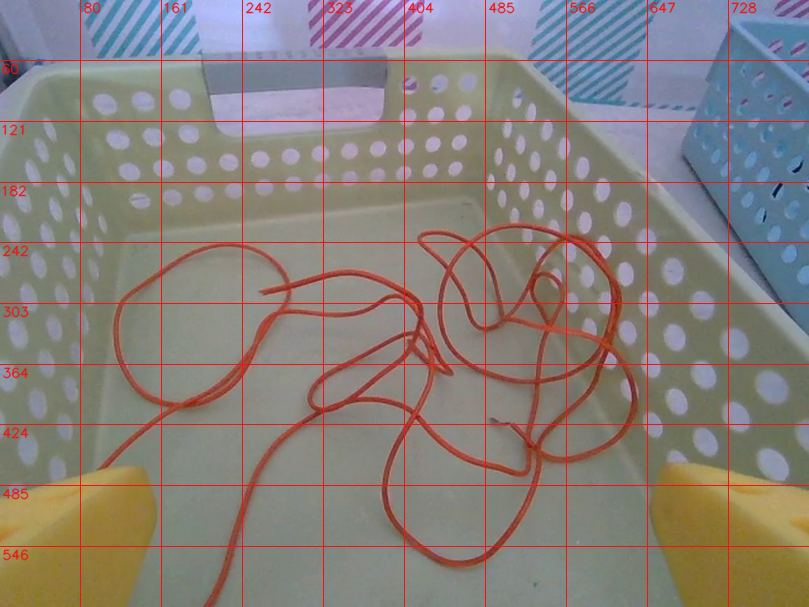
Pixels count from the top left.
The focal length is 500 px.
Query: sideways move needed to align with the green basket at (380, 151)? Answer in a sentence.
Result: Lining my fingers up with the green basket at (380, 151) takes a sideways move of 0.009 m left.
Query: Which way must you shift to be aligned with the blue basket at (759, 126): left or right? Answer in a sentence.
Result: From the hand's current position, the blue basket at (759, 126) is to the right.
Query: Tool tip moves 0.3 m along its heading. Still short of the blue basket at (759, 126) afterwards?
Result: no
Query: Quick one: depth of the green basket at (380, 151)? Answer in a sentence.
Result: The distance from the camera to the green basket at (380, 151) is 0.257 m.
